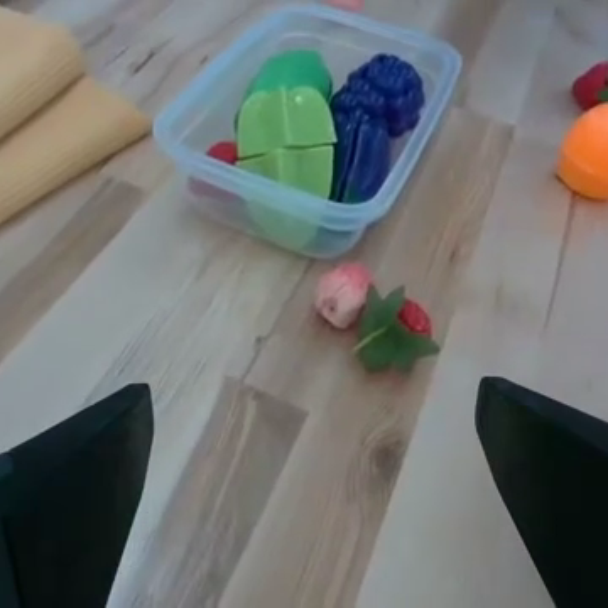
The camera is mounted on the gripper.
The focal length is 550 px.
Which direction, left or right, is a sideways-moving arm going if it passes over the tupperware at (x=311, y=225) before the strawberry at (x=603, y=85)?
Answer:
Right
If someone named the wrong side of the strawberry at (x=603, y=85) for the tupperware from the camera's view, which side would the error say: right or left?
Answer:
Right
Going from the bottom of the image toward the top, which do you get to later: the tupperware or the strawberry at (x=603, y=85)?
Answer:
The strawberry
